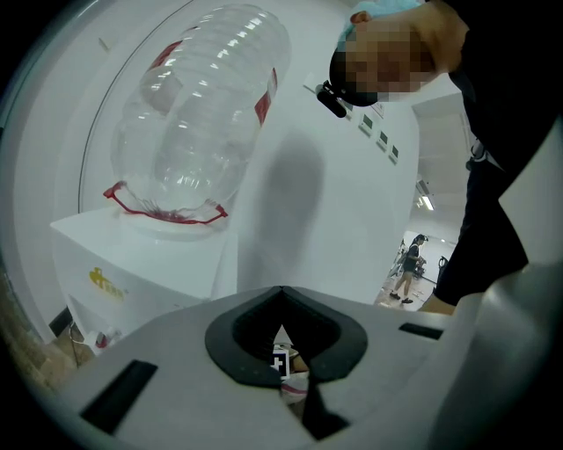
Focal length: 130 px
### Please tell me the depth of point (220, 272) as seen from the camera. [centimeters] Format: JSON
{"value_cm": 15.1}

### Measure how much further back point (296, 131) is relative to point (214, 148). [centimeters] Format: JSON
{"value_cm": 9.8}

### Point (357, 140) — depth (centimeters)? Format: JSON
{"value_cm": 45.1}

### Which is the more faraway one, point (163, 266) or point (314, 195)? Format: JSON
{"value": "point (314, 195)"}

